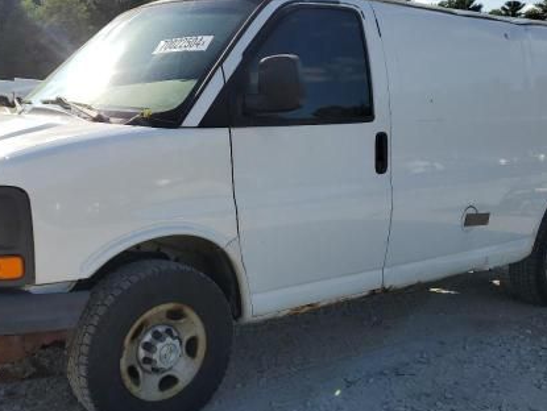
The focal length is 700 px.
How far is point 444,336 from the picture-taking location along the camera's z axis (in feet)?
16.4

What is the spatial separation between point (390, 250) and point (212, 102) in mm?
1566

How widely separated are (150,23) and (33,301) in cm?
195

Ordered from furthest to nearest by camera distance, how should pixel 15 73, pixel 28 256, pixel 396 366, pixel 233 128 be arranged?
1. pixel 15 73
2. pixel 396 366
3. pixel 233 128
4. pixel 28 256

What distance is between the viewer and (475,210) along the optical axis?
4.89 meters

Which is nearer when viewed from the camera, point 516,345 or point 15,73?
point 516,345

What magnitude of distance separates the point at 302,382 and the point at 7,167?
7.08 ft

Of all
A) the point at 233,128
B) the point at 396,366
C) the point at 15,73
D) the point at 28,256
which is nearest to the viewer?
the point at 28,256

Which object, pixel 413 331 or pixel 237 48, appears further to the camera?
pixel 413 331

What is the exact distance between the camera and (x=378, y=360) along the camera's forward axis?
177 inches

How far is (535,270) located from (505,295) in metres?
0.52

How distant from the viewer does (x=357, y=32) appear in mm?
4177

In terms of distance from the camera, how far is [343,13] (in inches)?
163

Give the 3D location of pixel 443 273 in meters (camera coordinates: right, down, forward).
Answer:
(1.14, 0.46, 4.75)

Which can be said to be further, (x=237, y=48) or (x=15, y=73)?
(x=15, y=73)

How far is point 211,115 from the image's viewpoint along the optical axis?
3.44m

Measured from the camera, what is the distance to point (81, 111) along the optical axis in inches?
143

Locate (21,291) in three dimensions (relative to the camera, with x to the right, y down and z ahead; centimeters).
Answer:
(-108, 37, 295)

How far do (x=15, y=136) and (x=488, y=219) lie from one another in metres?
3.29

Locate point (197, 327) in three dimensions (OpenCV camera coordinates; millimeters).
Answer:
(-379, 604, 3436)

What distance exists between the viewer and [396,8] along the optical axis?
4.46m

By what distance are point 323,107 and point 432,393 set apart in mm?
1748

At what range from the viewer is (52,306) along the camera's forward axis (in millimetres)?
2932
